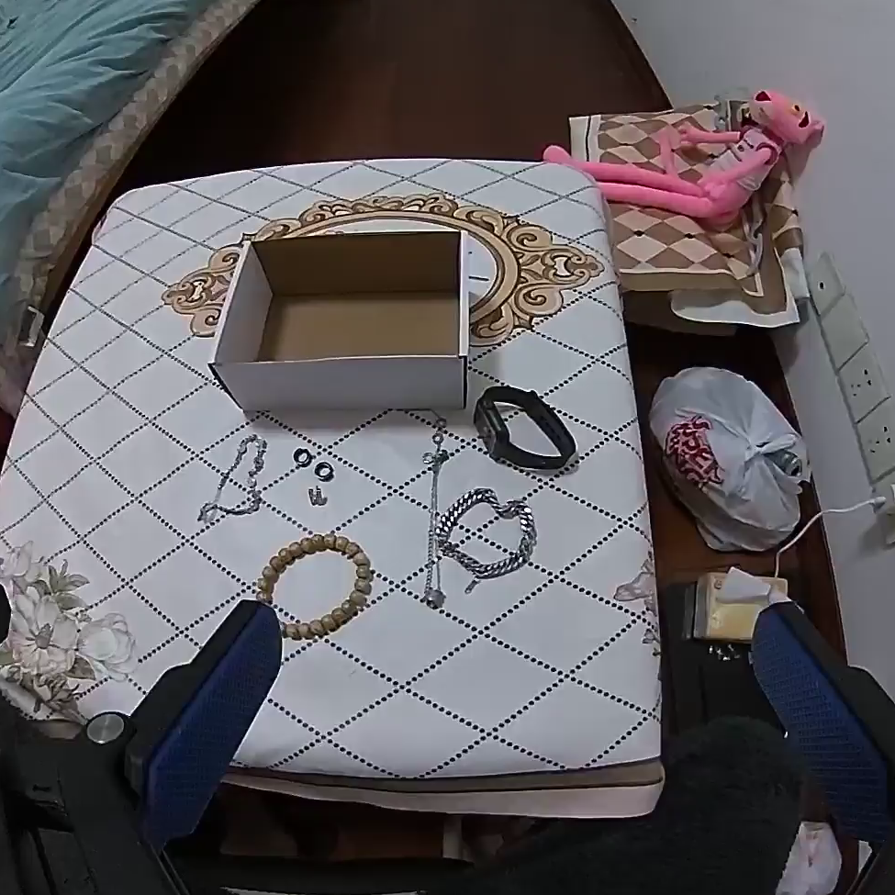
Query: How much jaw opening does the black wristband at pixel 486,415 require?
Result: roughly 75 mm
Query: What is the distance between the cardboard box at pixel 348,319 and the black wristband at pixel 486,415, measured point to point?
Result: roughly 161 mm
